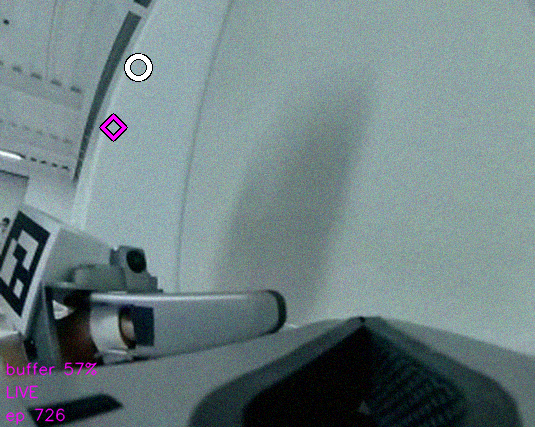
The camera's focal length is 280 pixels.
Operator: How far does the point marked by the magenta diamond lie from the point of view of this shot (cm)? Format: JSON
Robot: {"value_cm": 59.7}
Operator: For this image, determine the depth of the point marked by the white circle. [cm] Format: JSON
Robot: {"value_cm": 63.4}
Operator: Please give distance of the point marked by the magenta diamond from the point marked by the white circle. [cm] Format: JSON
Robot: {"value_cm": 16.5}
